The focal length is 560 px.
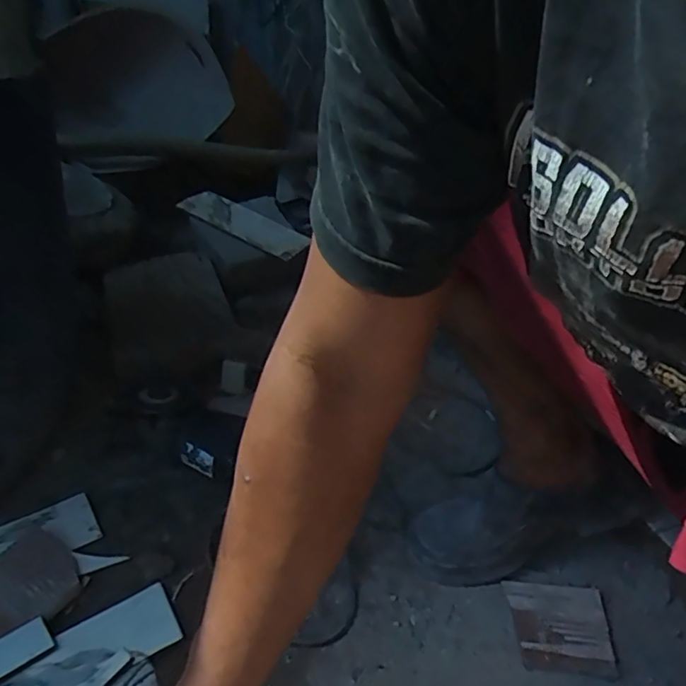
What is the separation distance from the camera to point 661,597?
0.59m

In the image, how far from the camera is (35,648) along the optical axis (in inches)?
22.49

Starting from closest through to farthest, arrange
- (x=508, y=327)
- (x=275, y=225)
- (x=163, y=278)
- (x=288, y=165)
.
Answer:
1. (x=508, y=327)
2. (x=163, y=278)
3. (x=275, y=225)
4. (x=288, y=165)

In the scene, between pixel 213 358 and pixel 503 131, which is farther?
pixel 213 358

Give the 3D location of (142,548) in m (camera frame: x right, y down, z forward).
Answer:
(-0.250, 0.257, 0.694)

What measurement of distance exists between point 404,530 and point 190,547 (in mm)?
263

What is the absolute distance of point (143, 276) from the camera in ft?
3.41

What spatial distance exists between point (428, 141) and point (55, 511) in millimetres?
699

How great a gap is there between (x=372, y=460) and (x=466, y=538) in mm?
325

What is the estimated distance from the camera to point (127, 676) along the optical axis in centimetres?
49.3

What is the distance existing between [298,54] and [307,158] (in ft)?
0.81

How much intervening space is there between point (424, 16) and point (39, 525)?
0.73m

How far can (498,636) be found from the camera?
576 mm

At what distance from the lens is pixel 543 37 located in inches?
7.37

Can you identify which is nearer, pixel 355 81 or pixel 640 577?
pixel 355 81

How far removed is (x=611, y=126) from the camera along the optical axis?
7.05 inches

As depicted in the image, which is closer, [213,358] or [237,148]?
[213,358]

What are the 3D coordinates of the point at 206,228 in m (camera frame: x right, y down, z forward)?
(-0.287, -0.240, 1.167)

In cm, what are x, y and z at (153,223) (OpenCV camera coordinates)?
(-46.6, -29.3, 136.6)

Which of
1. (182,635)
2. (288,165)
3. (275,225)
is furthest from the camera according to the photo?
(288,165)

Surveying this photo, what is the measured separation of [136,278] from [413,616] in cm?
74.9

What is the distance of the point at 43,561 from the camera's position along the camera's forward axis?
657 mm

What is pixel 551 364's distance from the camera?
0.53 m
